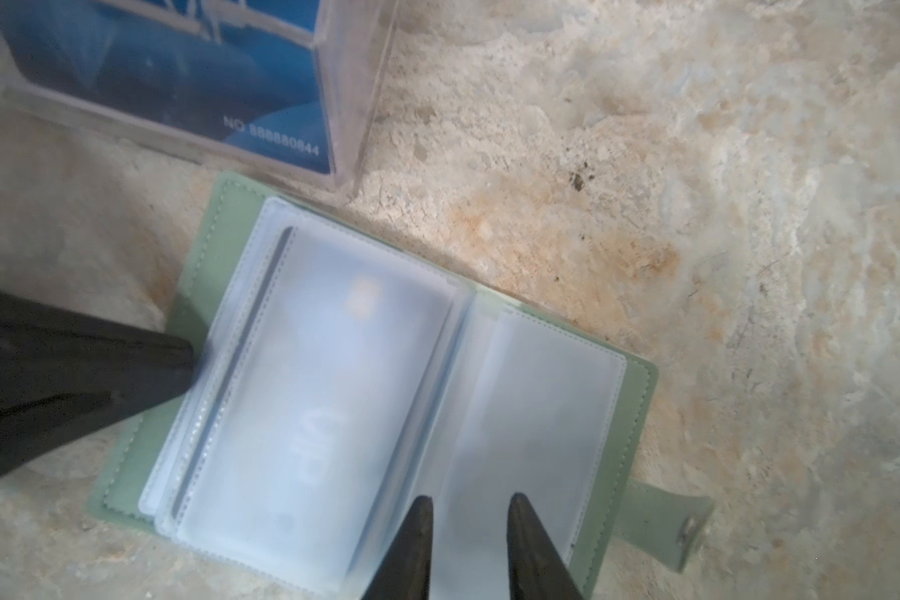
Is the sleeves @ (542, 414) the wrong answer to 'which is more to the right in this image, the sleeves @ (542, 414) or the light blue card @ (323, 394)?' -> no
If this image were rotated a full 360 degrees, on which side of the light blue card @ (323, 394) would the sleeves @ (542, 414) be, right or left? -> right
